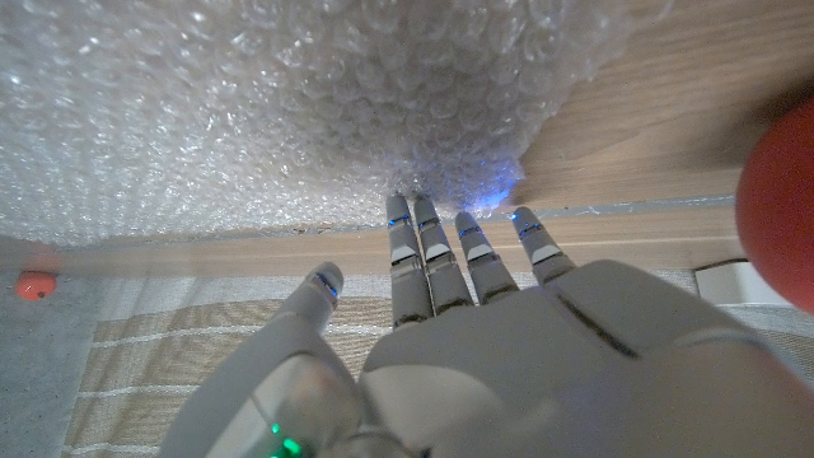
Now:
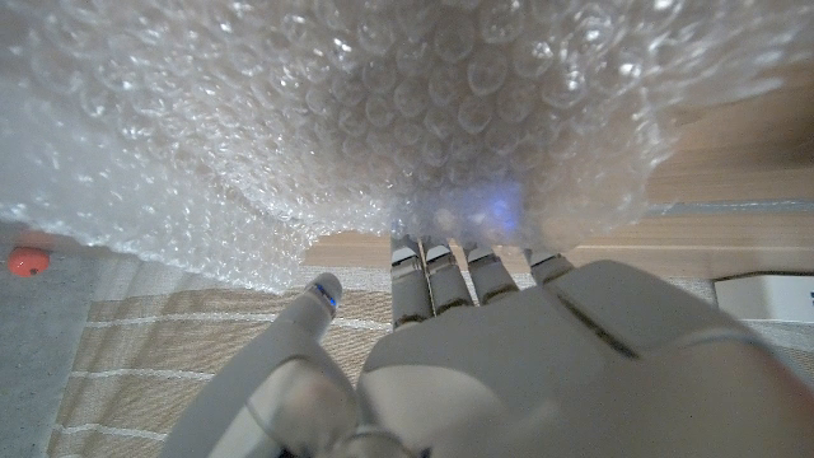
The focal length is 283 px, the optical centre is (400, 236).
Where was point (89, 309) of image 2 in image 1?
[96, 330]
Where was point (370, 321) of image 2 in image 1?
[373, 326]
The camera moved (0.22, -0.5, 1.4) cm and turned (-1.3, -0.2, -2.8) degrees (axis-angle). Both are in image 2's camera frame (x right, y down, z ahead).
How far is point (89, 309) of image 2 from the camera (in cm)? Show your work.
In image 1: (96, 330)
Lens distortion: small
Without the rotation = (96, 330) rotated by (1.3, 0.2, 2.8) degrees = (96, 308)
Parallax in x = 96 - 89 = 7 px, too small to triangulate
Depth ≈ 72.0 cm
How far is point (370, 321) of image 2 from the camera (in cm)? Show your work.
In image 1: (373, 326)
Lens distortion: small
Without the rotation = (373, 326) rotated by (1.3, 0.2, 2.8) degrees = (370, 318)
Parallax in y = 318 - 321 = -3 px, too small to triangulate
Depth ≈ 49.0 cm
